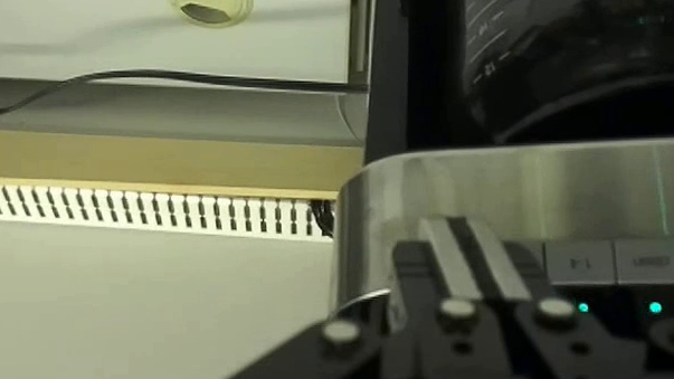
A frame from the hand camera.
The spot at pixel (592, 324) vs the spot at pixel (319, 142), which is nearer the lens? The spot at pixel (592, 324)
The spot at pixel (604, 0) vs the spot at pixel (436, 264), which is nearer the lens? The spot at pixel (436, 264)
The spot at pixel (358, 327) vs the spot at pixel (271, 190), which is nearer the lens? The spot at pixel (358, 327)
